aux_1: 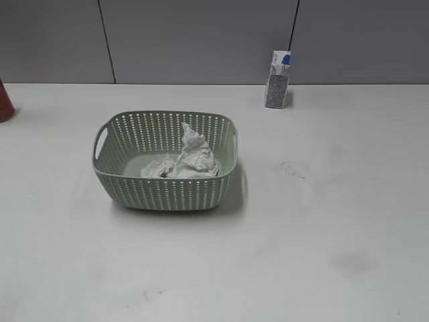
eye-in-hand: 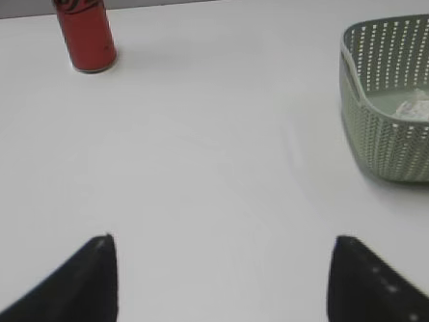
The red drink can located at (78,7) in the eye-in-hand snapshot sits 50.1 centimeters from the camera.
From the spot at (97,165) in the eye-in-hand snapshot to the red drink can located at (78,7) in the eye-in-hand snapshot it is 17.5 centimeters.
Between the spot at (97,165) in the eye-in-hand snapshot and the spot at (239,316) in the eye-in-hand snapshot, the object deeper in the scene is the spot at (97,165) in the eye-in-hand snapshot.
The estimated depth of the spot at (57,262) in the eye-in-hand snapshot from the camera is 39.2 centimeters.
